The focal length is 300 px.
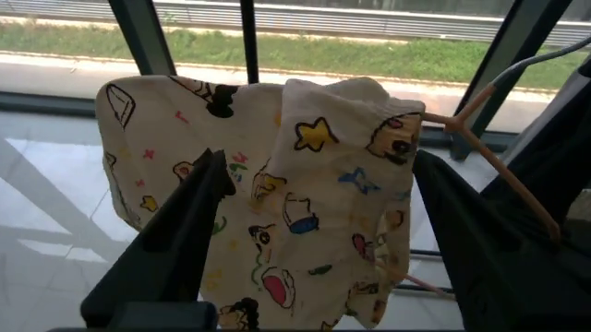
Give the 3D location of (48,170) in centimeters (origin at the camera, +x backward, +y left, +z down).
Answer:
(-117.1, 95.8, 1.5)

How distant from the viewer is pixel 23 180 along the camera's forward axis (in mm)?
1139

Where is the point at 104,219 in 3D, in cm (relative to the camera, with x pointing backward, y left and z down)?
(-105.6, 66.5, 18.9)

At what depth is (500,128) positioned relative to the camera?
1254 millimetres

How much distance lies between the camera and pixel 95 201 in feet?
3.606

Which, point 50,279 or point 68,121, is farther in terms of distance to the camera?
point 68,121

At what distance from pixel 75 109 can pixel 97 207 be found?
1.754 feet

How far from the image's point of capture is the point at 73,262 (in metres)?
0.965

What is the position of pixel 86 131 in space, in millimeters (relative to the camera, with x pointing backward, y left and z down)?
(-1293, 894, -151)

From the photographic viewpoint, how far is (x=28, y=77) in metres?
1.359

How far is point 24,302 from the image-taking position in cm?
89.0

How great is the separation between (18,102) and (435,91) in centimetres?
180.8

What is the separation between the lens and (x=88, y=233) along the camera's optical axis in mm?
1023

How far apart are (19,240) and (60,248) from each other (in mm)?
145

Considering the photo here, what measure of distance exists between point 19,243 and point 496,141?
5.911ft

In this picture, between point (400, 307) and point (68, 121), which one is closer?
point (400, 307)

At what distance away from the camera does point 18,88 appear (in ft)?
4.559

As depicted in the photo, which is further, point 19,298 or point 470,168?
point 470,168

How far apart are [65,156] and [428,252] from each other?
142.9 cm

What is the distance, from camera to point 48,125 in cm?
130.9

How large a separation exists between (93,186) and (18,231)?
0.838ft
